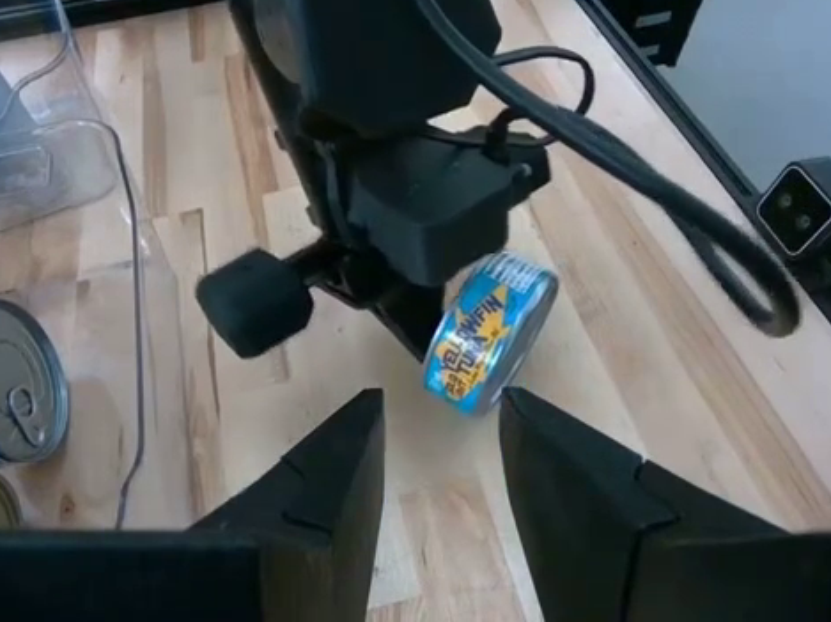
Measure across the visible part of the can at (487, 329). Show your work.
Actual size ≈ 7.3 cm
Edges: (447, 401), (527, 261)
Size in pixels = √((527 - 447)² + (401 - 261)²) = 161 px
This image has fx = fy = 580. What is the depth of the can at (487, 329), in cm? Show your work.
Depth = focal length × actual size / size in pixels = 580 × 7.3 / 161 = 26.3 cm
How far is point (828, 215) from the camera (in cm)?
32.4
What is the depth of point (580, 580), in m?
0.073
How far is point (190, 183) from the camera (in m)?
0.432
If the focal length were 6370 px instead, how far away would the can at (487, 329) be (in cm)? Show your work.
Depth = focal length × actual size / size in pixels = 6370 × 7.3 / 161 = 288.8 cm
